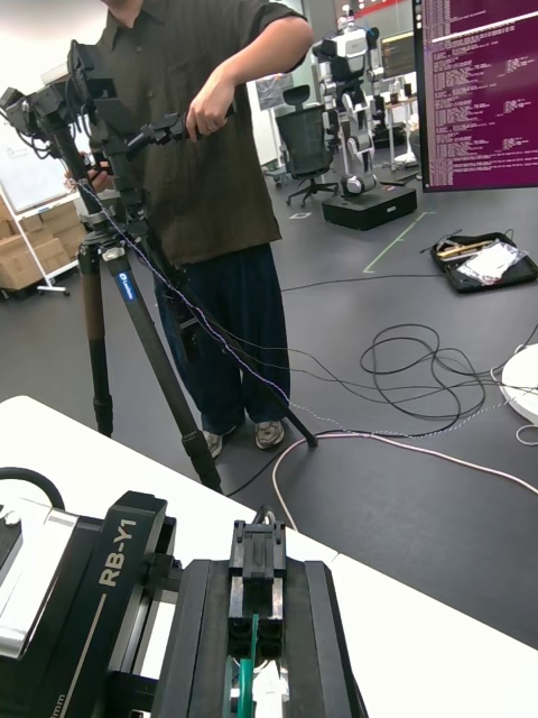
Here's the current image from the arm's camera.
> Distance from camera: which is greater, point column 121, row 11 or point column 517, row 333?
point column 517, row 333
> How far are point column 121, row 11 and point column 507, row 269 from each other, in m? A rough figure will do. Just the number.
2.4
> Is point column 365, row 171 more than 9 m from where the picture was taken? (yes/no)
No
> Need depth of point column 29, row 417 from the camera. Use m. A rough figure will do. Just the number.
1.0
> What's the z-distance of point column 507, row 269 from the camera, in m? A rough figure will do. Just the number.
2.6
